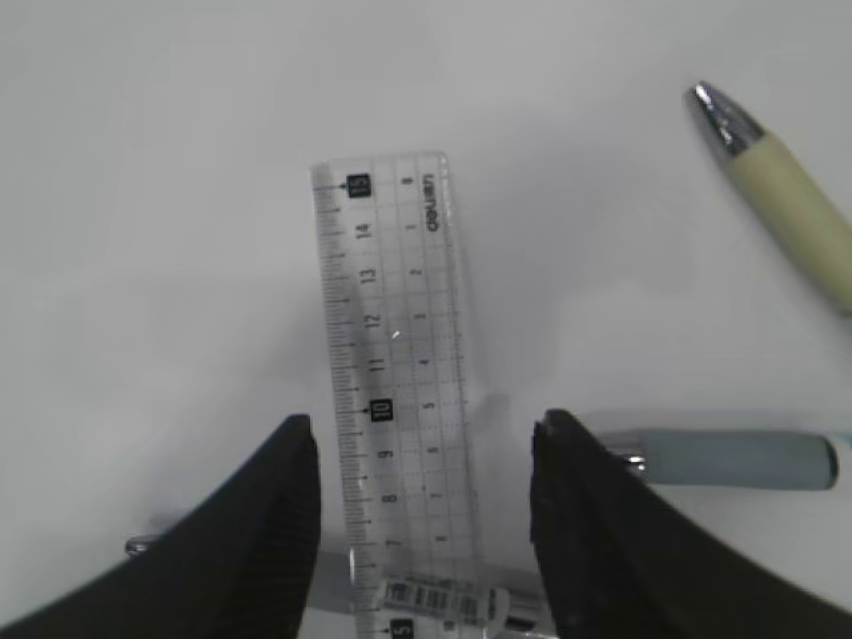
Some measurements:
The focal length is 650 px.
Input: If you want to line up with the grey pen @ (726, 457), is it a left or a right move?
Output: right
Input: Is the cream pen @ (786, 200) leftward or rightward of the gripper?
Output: right
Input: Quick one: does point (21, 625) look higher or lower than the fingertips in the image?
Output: lower
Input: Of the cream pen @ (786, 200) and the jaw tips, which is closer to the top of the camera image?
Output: the cream pen @ (786, 200)
